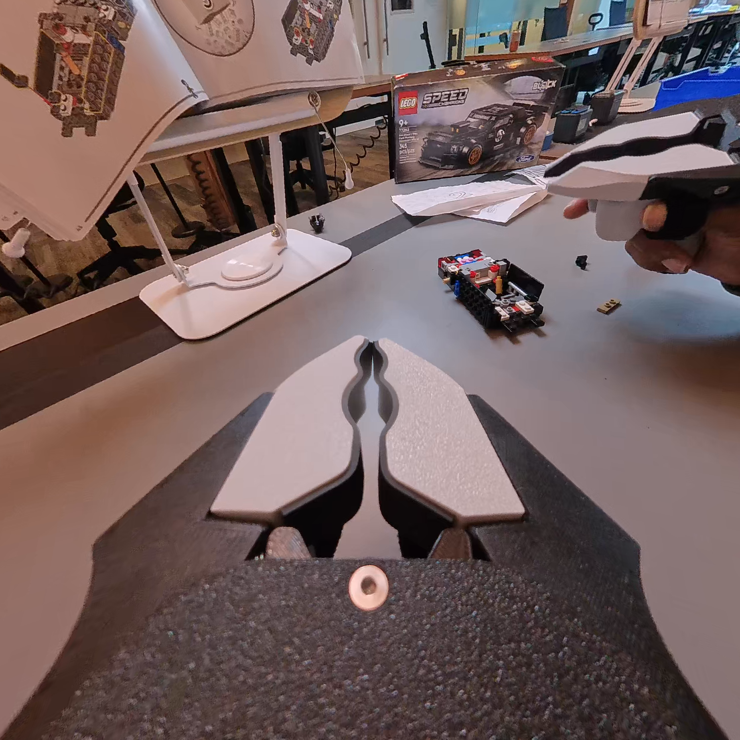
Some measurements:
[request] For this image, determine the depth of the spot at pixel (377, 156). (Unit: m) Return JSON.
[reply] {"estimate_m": 3.550}
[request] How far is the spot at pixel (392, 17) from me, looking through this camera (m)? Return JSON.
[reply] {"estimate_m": 4.258}
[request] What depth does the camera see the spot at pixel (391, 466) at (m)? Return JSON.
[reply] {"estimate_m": 0.073}
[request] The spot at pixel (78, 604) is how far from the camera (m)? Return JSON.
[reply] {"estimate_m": 0.170}
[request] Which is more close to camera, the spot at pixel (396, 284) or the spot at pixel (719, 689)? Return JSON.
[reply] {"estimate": "spot at pixel (719, 689)"}
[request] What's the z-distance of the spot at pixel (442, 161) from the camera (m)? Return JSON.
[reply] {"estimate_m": 0.575}
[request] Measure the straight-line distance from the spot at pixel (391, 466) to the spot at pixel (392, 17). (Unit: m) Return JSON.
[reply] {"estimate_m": 6.361}
